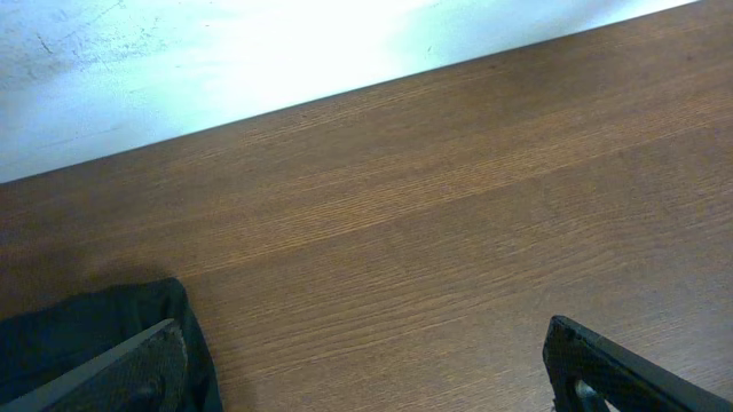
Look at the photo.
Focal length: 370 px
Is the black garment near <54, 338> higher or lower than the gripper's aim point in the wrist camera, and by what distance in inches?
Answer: 6.3 in down
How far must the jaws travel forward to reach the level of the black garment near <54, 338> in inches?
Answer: about 6.0 in
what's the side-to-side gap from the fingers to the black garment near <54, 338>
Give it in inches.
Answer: 10.2 in left
